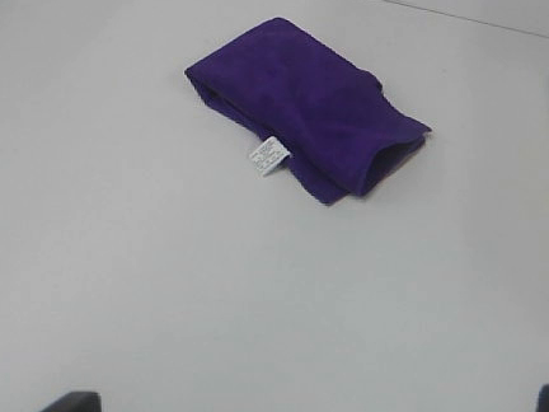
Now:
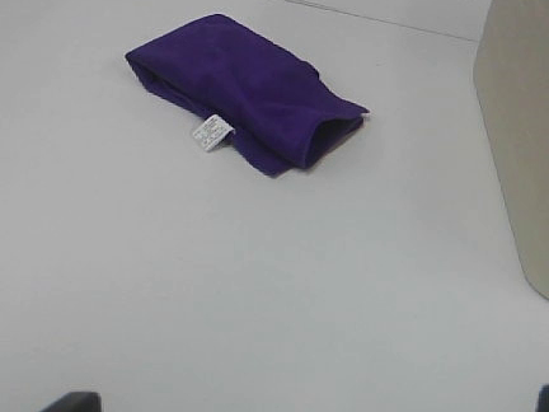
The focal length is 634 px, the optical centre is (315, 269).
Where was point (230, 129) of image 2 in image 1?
[287, 153]
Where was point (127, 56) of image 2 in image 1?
[187, 72]
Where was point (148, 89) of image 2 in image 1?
[206, 104]
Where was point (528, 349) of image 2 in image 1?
out of view
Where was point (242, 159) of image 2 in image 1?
[297, 184]
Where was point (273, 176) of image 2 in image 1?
[328, 203]
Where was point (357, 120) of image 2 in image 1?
[419, 140]
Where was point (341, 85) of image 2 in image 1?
[403, 96]
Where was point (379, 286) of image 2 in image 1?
[428, 332]
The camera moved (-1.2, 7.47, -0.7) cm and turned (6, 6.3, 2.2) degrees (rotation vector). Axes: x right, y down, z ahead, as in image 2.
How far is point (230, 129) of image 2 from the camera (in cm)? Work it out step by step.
In image 1: (287, 153)
Lens distortion: small
Corrected for the turn = (287, 153) rotated by (-6, -6.3, -2.2) degrees = (214, 222)
Disparity in y = 222 - 129 = 93 px
Pixels from centre = 222 - 269 = -47 px
Depth = (focal length × move down - pixels from centre × move ahead) / disparity = (634 × 7.47 - (-47) × (-0.7)) / 93 = (4735.98 - 32.9) / 93 = 4703.08 / 93 = 50.6 cm
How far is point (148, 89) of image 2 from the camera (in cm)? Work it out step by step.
In image 1: (206, 104)
Lens distortion: small
Corrected for the turn = (206, 104) rotated by (-6, -6.3, -2.2) degrees = (131, 176)
Disparity in y = 176 - 89 = 87 px
Pixels from centre = 176 - 269 = -93 px
Depth = (focal length × move down - pixels from centre × move ahead) / disparity = (634 × 7.47 - (-93) × (-0.7)) / 87 = (4735.98 - 65.1) / 87 = 4670.88 / 87 = 53.7 cm
